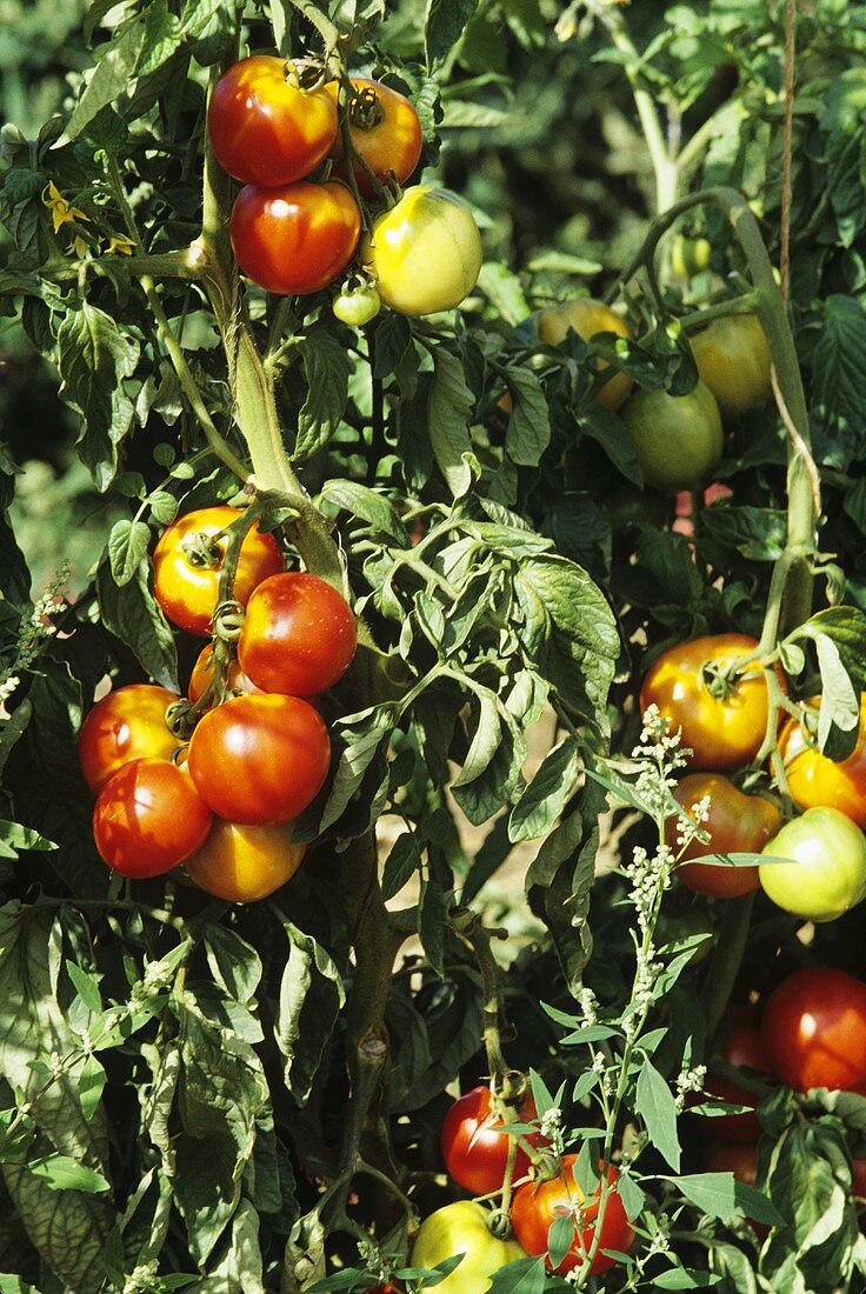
what depth is the pale green tomato seen at x=425, y=253 at
In mm, please. Leave out the unit. 1054
width of the pale green tomato seen at x=425, y=253 in mm? Leave out the unit. 55
Let's figure out how wide the red ripe tomato seen at x=260, y=759 is. In mm, please. Leave out the unit. 64
Estimate how far from the lens the tomato leaf seen at x=306, y=1009 is. In mm, please. Leave out the unit. 1111
What's the 3D distance the tomato cluster seen at x=231, y=713 to the pale green tomato seen at x=425, y=253 in mm? Leave out the unit. 234
